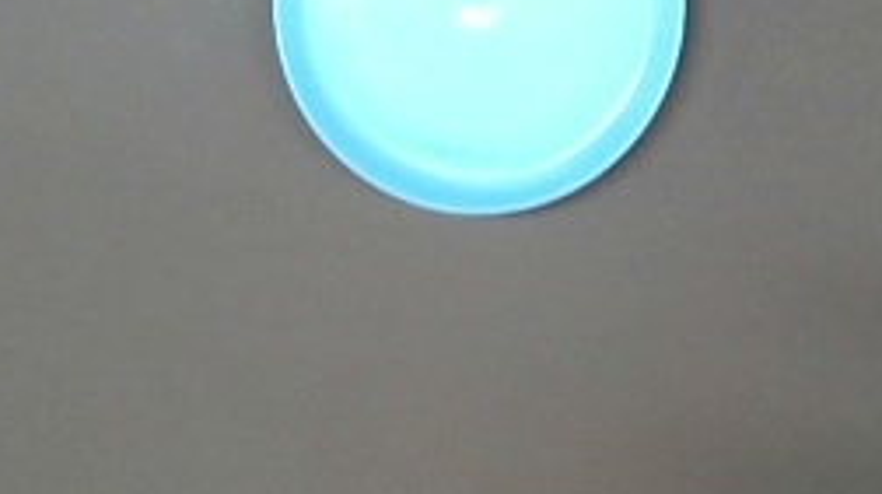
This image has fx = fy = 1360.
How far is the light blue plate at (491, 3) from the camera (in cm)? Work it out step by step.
True span: about 18.5 cm
Edges: (274, 3), (684, 3)
Apparent span = 684 - 274 = 410 px
Distance = focal length * true span / apparent span = 1360 * 18.5 / 410 = 61.4 cm
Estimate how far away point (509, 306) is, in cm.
64.2
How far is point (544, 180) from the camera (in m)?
0.621
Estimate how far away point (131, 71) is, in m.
0.644
